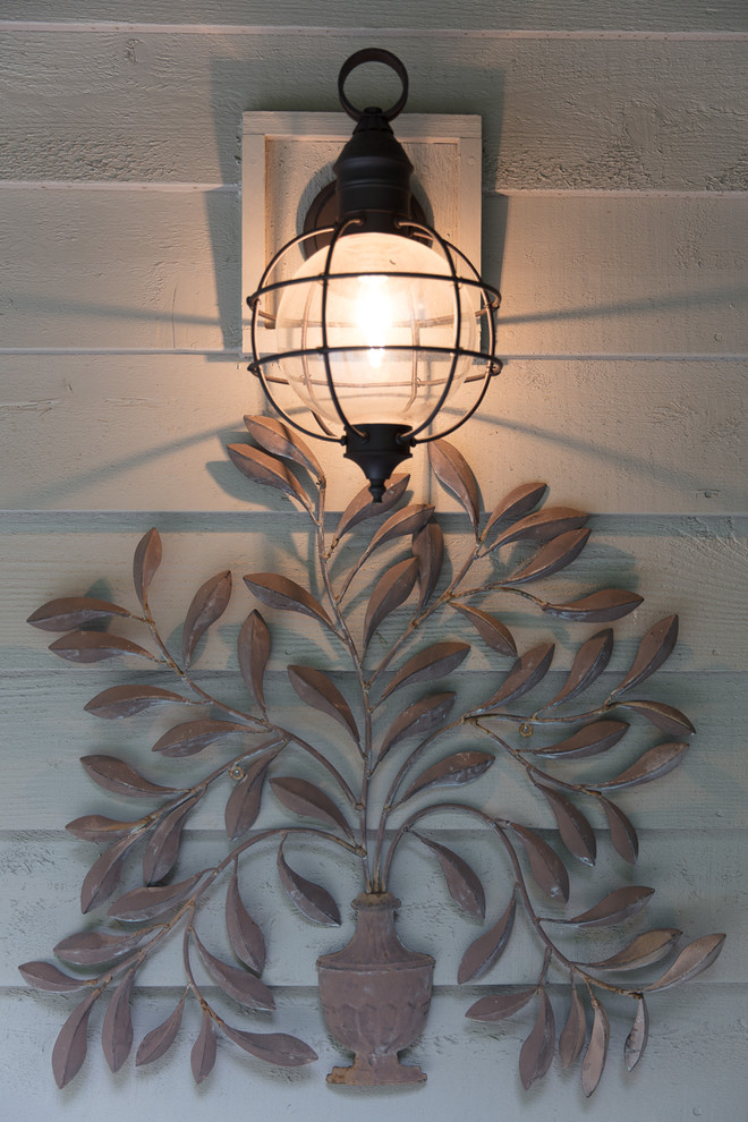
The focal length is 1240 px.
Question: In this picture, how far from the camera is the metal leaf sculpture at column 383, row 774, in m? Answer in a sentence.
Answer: The camera is separated from the metal leaf sculpture at column 383, row 774 by 1.310m.

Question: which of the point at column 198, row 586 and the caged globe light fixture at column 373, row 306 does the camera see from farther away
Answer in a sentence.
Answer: Between the point at column 198, row 586 and the caged globe light fixture at column 373, row 306, the greater distance from the camera belongs to the point at column 198, row 586.

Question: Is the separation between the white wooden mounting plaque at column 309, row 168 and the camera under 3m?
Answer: Yep.

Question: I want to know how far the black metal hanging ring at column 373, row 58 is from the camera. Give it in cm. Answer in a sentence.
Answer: The camera sees the black metal hanging ring at column 373, row 58 at a depth of 118.2cm.

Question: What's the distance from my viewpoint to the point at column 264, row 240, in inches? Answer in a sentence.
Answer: The range from the camera to the point at column 264, row 240 is 50.7in.

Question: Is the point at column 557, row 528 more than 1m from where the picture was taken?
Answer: Yep.

